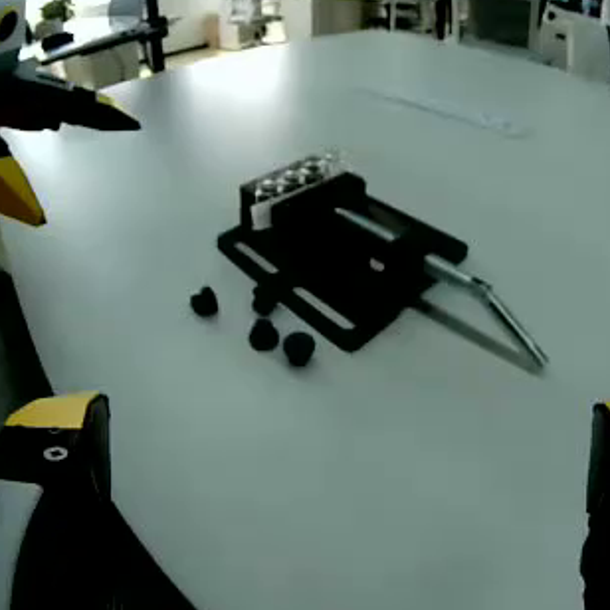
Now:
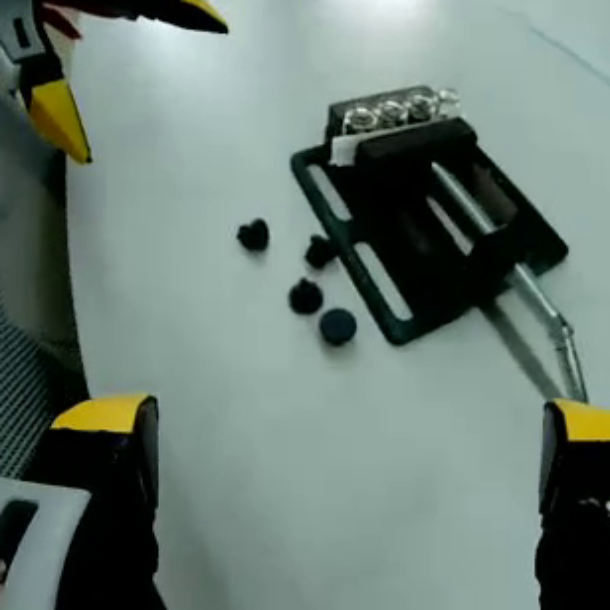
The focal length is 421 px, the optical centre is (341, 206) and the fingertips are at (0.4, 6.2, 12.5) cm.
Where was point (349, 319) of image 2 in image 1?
[307, 338]
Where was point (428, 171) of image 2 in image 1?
[334, 214]
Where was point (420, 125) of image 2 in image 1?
[317, 184]
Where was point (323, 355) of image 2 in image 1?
[290, 375]
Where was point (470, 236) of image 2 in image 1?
[381, 258]
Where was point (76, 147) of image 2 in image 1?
[31, 210]
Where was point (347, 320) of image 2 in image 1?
[305, 339]
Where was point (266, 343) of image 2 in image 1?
[239, 379]
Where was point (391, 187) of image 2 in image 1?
[308, 236]
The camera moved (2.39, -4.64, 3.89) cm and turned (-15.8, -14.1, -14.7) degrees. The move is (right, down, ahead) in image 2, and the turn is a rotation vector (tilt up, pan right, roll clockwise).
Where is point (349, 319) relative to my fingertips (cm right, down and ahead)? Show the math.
Match in image 1: (307, 338)
Lens distortion: small
Without the rotation = (307, 338) rotated by (15.8, 14.1, 14.7) degrees = (393, 220)
Shift in y = 220 - 319 = -99 px
Pixels from centre = 220 - 206 = 14 px
Depth = (focal length * move down - pixels from centre * move ahead) / shift = (421 * (-4.64) - 14 * 3.89) / (-99) = (-1953.44 - 54.46) / (-99) = -2007.9 / (-99) = 20.3 cm
Right of the camera ≈ 0.4 cm
Down from the camera ≈ 5.6 cm
From the fingertips = (right, down, depth) - fingertips = (0.4, 5.6, 20.3) - (0.4, 6.2, 12.5) = (0.0, -0.6, 7.8) cm
Between the fingers? no
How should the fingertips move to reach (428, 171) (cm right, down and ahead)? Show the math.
Match in image 1: (334, 214)
Lens distortion: small
Without the rotation = (334, 214) rotated by (15.8, 14.1, 14.7) degrees = (454, 107)
Shift in y = 107 - 171 = -64 px
Pixels from centre = 107 - 206 = -99 px
Depth = (focal length * move down - pixels from centre * move ahead) / shift = (421 * (-4.64) - (-99) * 3.89) / (-64) = (-1953.44 - (-385.11)) / (-64) = -1568.33 / (-64) = 24.5 cm
Right of the camera = (x - centre x) * depth / focal length = (428 - 341) * 24.5 / 421 = 5.1 cm
Down from the camera = (y - centre y) * depth / focal length = (171 - 206) * 24.5 / 421 = -2.0 cm
From the fingertips = (right, down, depth) - fingertips = (5.1, -2.0, 24.5) - (0.4, 6.2, 12.5) = (4.7, -8.2, 12.0) cm
Between the fingers? no
